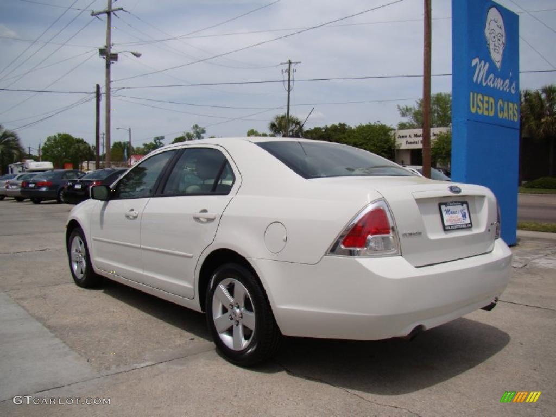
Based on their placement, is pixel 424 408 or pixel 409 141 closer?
pixel 424 408

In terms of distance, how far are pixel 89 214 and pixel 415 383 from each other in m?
3.82

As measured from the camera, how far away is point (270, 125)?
52.6 meters

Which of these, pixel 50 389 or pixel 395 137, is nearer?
pixel 50 389

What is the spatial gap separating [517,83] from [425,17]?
6.11 meters

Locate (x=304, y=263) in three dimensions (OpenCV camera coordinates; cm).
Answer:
(16, 34, 305)

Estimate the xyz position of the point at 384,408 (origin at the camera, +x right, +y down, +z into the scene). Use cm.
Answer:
(62, 116, 291)

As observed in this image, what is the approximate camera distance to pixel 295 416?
9.22 feet

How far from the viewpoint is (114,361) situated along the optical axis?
3.59 metres

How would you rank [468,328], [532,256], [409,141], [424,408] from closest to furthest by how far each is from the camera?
[424,408]
[468,328]
[532,256]
[409,141]

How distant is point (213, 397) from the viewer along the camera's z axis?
3047 millimetres

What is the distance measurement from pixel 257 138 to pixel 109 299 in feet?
8.35

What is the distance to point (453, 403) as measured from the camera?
2.97 metres

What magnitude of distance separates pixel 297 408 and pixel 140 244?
2223mm

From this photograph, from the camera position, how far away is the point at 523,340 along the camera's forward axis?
411cm

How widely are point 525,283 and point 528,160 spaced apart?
1631 inches

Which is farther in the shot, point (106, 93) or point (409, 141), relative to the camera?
point (409, 141)

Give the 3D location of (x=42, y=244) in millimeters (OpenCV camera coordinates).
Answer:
(-4329, 654, 9180)

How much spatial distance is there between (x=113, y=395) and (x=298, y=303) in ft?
4.18

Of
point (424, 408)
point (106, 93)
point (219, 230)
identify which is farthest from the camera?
point (106, 93)

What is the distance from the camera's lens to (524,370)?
137 inches

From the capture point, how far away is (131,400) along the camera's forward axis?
3014 mm

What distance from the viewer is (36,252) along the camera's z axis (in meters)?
8.23
